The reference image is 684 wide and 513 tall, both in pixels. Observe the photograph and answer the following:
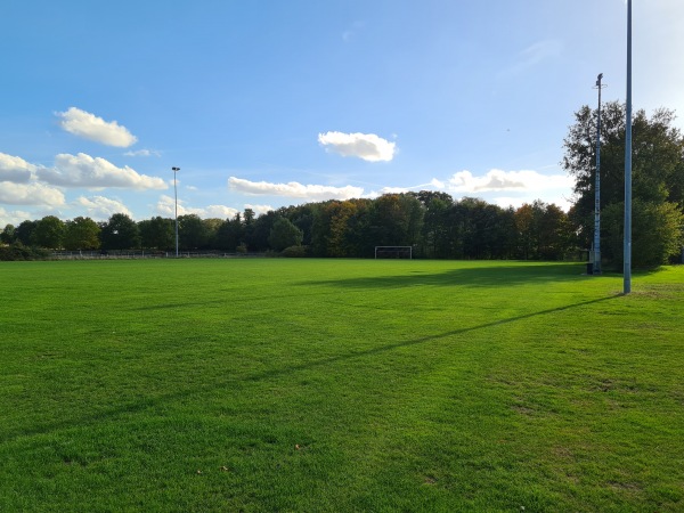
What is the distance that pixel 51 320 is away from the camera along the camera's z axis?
11.6 metres

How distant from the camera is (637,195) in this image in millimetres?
35406

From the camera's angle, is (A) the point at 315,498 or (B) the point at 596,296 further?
(B) the point at 596,296

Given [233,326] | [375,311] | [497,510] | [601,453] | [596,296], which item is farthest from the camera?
[596,296]

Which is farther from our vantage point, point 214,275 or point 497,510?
point 214,275

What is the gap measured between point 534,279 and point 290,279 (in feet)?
46.9

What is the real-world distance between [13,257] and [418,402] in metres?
78.6

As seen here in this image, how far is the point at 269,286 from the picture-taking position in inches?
859

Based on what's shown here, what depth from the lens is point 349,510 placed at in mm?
3512

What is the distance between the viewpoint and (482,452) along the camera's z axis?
4410 millimetres

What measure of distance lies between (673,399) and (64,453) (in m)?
7.16

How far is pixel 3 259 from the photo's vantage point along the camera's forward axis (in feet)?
217

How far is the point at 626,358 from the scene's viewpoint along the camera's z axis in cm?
792

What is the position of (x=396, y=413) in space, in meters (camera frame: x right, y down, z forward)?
(0.65, 1.89, 5.41)

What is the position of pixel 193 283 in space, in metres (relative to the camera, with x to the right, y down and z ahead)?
(-7.84, 1.41, 23.69)

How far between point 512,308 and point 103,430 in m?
12.2

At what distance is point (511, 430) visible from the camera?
4.92 metres

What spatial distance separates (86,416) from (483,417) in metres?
4.67

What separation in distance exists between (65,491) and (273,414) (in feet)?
7.21

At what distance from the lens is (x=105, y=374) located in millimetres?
6969

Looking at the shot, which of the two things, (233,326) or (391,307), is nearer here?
(233,326)

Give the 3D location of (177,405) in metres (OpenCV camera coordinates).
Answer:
(-2.07, 1.87, 5.66)

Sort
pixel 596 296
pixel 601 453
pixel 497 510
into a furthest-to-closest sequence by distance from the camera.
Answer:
pixel 596 296 > pixel 601 453 > pixel 497 510
